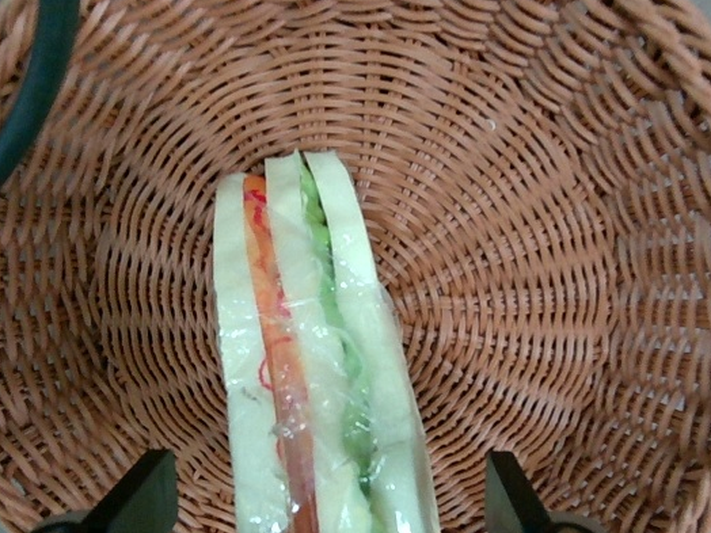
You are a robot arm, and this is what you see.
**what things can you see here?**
there's a wrapped sandwich in a wicker basket, a dark green curved thing at the top left, and two dark gripper fingers at the bottom.

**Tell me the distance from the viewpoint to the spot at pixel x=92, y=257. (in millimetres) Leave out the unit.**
224

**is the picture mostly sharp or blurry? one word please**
sharp

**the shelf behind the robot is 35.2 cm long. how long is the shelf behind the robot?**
the shelf is 35.2 cm long.

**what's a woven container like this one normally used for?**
it's normally used for holding or carrying things.

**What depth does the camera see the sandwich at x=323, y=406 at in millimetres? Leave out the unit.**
135

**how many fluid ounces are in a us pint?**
there are 16 fluid ounces in a us pint.

